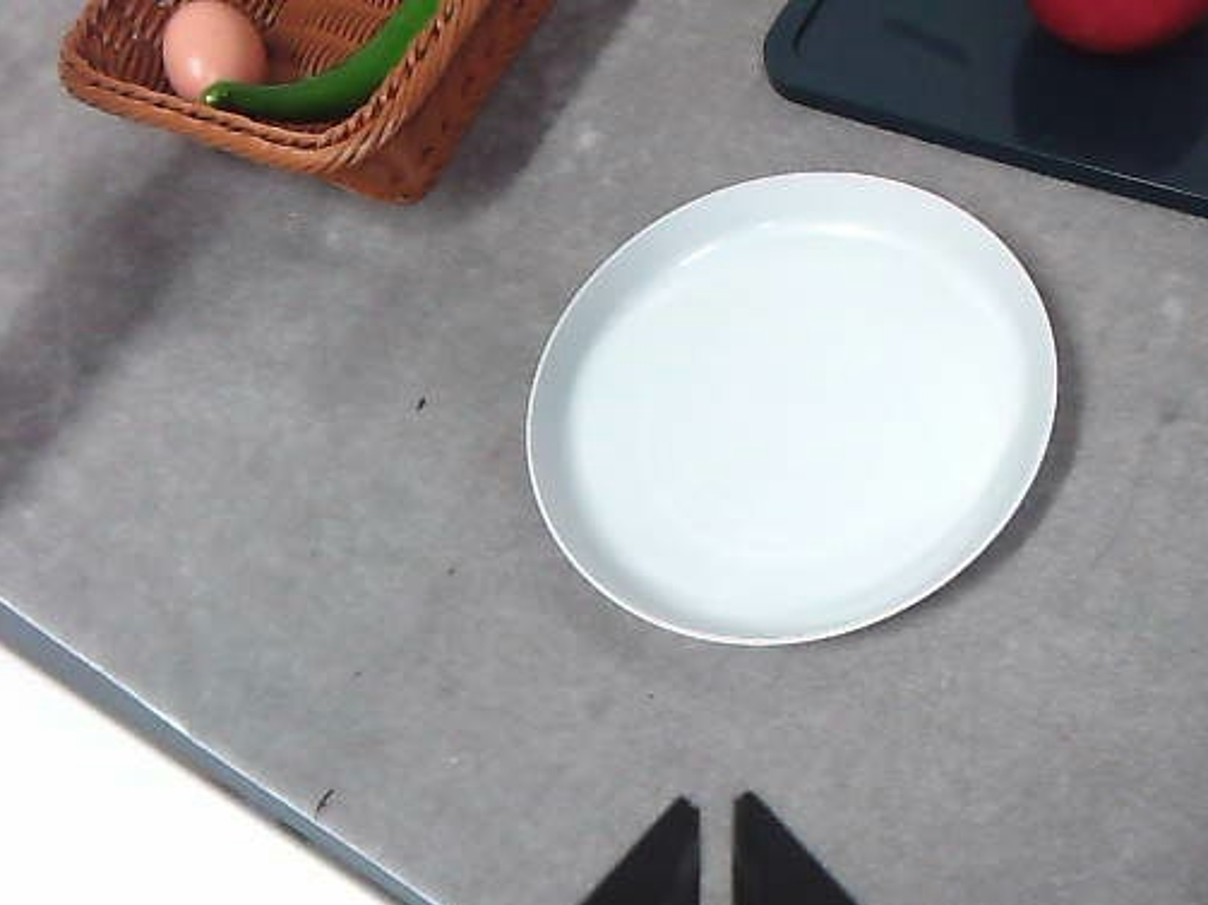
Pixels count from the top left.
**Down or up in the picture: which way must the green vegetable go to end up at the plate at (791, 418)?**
down

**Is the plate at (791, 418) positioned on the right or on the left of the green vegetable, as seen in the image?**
right

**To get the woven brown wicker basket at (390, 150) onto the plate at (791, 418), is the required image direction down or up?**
down

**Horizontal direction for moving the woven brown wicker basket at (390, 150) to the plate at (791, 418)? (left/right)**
right

